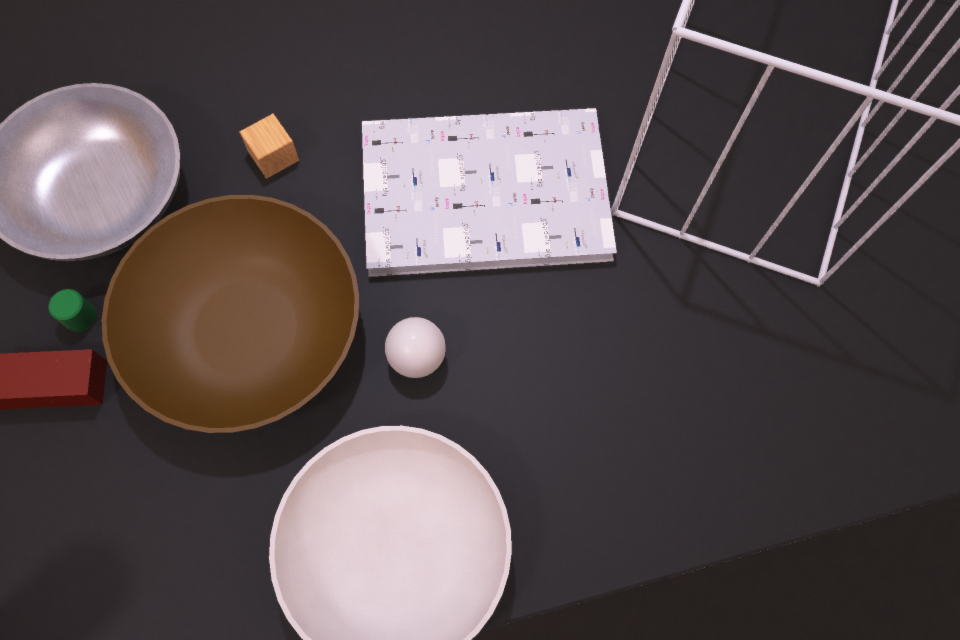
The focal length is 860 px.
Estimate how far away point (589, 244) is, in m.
0.599
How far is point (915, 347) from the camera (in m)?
0.591
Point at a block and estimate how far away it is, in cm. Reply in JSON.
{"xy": [269, 145], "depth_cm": 60.7}
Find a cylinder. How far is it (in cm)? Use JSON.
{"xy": [72, 310], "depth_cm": 56.4}
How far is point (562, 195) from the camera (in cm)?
61.2
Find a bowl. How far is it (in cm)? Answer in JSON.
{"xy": [390, 540], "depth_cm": 53.7}
